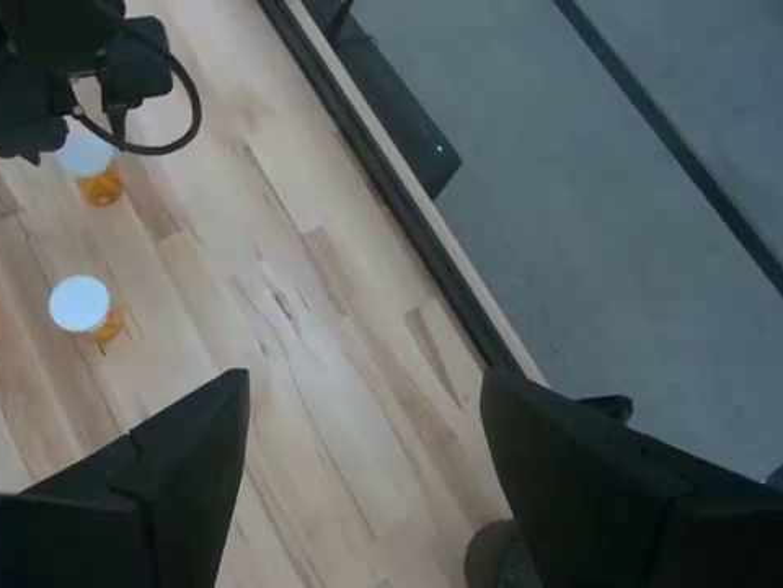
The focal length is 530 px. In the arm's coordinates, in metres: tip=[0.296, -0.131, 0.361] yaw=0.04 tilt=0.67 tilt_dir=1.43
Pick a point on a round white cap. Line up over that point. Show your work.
Round white cap: at (84, 154)
Going straight down, the gripper lands at: (267, 441)
Offset right in the image ≈ -0.165 m
Offset up in the image ≈ 0.231 m
Image right, in the arm's axes = (cos(yaw), sin(yaw)) = (cos(0.04), sin(0.04)) = (0.999, 0.040)
Image up, in the arm's axes = (-sin(yaw), cos(yaw)) = (-0.040, 0.999)
Move = offset right * image right + offset up * image up = -0.165 * (0.999, 0.040) + 0.231 * (-0.040, 0.999) = (-0.174, 0.224) m
Goal = tip + move = (0.296, -0.131) + (-0.174, 0.224) = (0.122, 0.093) m
Length of the move = sqrt((-0.174)^2 + 0.224^2) = 0.284 m
Lined up before moving (within 0.02 m)? 0.284 >= 0.02, so no
